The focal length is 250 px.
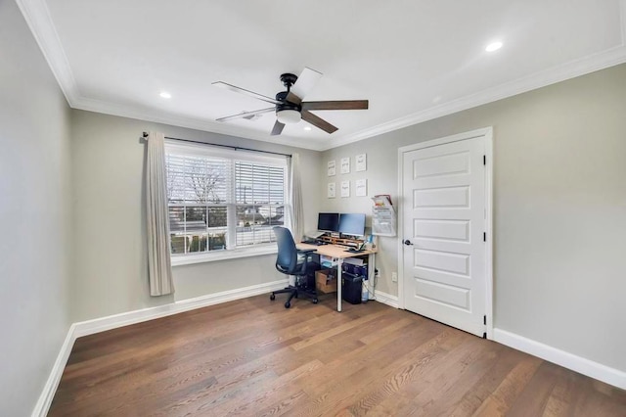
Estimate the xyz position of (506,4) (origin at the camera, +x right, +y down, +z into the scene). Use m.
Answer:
(1.10, -1.16, 1.45)

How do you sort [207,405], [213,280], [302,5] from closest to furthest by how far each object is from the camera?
[302,5], [207,405], [213,280]

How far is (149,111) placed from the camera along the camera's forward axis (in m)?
3.02

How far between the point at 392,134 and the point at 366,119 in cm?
45

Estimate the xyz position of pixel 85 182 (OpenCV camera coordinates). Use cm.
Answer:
(-245, -28, 274)

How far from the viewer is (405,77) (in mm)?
2297

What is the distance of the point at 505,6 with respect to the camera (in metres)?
1.46

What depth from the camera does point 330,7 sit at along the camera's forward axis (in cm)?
148

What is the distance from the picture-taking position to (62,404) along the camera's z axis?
69.3 inches

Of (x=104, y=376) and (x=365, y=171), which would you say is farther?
(x=365, y=171)

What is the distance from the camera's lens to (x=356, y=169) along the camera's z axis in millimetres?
4055

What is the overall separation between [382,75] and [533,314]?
8.42 feet

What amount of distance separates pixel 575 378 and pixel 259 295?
347 centimetres

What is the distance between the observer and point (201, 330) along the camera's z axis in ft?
9.29

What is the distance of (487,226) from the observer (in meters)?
2.61

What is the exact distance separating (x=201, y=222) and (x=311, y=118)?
86.0 inches

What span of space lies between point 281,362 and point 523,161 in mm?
2900

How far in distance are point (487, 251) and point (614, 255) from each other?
845 mm

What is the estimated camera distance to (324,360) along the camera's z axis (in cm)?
227

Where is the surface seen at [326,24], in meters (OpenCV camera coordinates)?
(0.08, -1.17, 1.62)

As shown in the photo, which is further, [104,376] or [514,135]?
[514,135]

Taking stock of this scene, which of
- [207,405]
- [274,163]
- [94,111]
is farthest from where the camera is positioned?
[274,163]

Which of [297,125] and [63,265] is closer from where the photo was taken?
[63,265]
